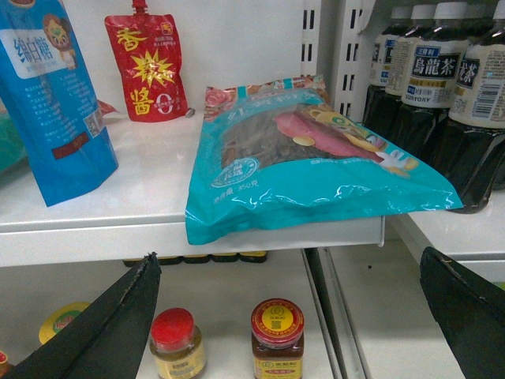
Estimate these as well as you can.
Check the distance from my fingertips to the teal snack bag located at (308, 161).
6.6 inches
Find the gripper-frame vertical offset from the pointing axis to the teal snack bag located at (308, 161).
1.4 inches down
